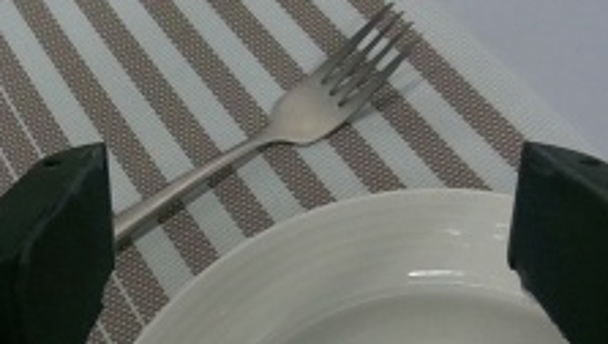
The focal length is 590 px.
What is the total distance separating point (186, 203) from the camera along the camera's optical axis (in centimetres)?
21.7

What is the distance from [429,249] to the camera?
17.8 centimetres

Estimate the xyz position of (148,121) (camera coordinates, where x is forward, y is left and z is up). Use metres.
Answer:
(0.229, 0.061, 0.020)

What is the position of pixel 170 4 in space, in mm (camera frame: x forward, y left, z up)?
(247, 57, 72)

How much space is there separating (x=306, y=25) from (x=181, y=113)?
0.063 meters

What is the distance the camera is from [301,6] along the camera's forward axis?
24.4 centimetres

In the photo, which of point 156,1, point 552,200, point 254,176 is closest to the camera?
point 552,200

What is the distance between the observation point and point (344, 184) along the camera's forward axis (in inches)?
8.58

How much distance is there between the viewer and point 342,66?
23.1 cm

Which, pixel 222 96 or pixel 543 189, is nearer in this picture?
pixel 543 189

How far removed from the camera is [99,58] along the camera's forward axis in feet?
0.784

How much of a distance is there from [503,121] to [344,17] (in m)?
0.074

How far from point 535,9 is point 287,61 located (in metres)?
0.101

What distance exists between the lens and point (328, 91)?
228mm

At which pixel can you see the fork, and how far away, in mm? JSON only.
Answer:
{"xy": [287, 121], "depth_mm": 225}

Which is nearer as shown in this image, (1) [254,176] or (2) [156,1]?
(1) [254,176]

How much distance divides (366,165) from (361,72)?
0.126 ft

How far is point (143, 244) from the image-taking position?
212 mm
